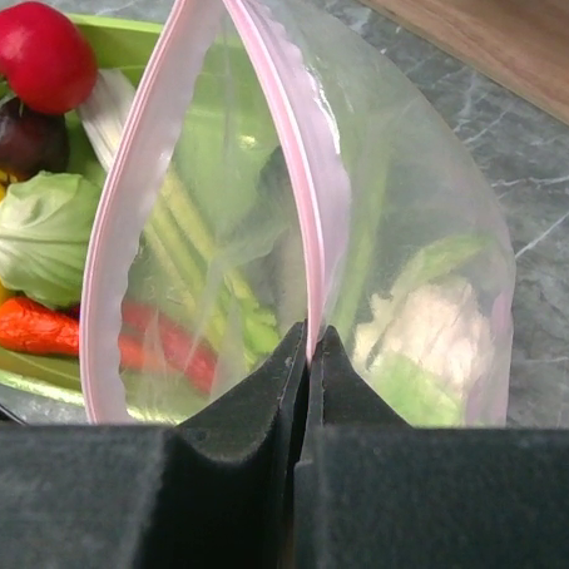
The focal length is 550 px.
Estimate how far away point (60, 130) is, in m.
0.447
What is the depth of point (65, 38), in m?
0.389
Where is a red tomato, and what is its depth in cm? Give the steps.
Pixel: (38, 52)
Edges: (8, 85), (74, 25)
Apparent size = sqrt((74 - 8)^2 + (85 - 25)^2) = 89 px
Physical size: about 6.4 cm
Depth = focal length * physical size / apparent size = 550 * 6.4 / 89 = 39.6 cm
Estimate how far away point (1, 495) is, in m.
0.030
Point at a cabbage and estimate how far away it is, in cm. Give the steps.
Pixel: (38, 227)
Edges: (26, 294), (50, 173)
Apparent size = sqrt((50 - 26)^2 + (294 - 173)^2) = 123 px
Physical size: about 9.0 cm
Depth = focal length * physical size / apparent size = 550 * 9.0 / 123 = 40.2 cm
